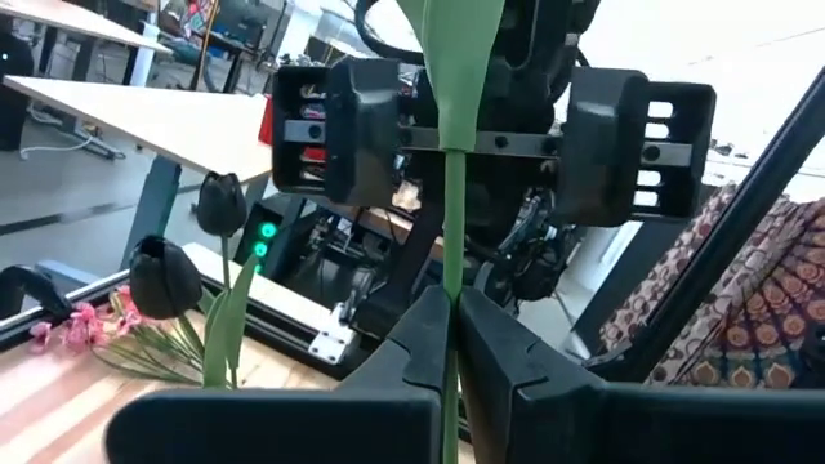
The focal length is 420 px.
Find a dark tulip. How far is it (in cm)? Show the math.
Pixel: (164, 276)
Edges: (165, 240), (165, 319)
Size in the image = 319 - 240 = 79 px
Physical size ≈ 4.2 cm
Depth = focal length × physical size / size in the image = 420 × 4.2 / 79 = 22.3 cm
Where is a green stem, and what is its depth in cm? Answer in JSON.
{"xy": [456, 163], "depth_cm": 10.5}
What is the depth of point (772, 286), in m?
2.44
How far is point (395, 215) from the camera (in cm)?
179.4
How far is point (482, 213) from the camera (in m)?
0.19
